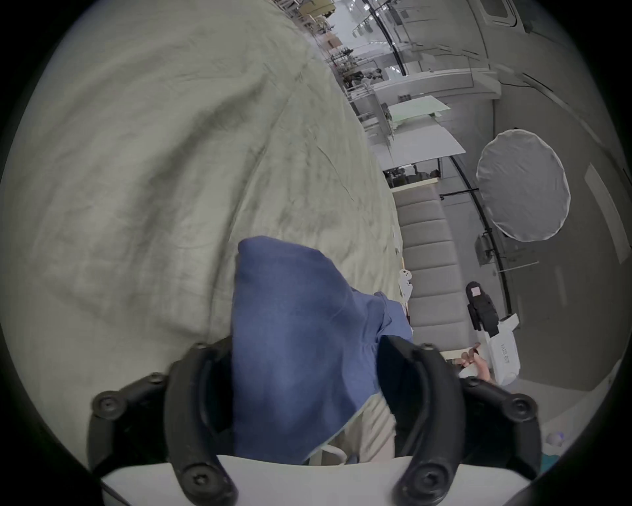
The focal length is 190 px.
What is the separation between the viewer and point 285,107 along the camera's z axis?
0.566ft

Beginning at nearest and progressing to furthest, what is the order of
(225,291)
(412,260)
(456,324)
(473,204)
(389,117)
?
(225,291)
(456,324)
(412,260)
(389,117)
(473,204)

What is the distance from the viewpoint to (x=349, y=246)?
273 millimetres

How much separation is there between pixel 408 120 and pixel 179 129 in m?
4.58

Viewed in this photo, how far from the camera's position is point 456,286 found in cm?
84.7

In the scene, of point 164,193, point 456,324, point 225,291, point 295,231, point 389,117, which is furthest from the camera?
point 389,117

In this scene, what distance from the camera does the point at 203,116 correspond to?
0.08 meters

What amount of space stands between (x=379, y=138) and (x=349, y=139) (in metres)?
3.57

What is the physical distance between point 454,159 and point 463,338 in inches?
378.78

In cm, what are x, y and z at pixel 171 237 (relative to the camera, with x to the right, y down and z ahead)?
(-6.5, -0.8, 6.8)

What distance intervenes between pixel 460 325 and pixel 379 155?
3.04 metres

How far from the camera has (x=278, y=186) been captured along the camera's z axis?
5.71 inches

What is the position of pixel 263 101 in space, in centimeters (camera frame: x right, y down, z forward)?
(-5.2, -14.9, 13.9)

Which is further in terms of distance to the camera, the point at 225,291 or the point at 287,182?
the point at 287,182

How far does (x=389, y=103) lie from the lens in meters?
4.05

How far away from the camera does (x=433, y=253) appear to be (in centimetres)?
98.1

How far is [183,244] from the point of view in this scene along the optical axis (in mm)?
73

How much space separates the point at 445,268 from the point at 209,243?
1147 mm

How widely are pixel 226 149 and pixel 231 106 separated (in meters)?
0.04

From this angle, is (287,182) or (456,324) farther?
(456,324)

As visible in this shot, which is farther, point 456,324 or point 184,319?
point 456,324

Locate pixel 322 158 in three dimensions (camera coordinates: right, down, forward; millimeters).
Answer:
(8, -133, 241)

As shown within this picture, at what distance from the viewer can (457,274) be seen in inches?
34.07
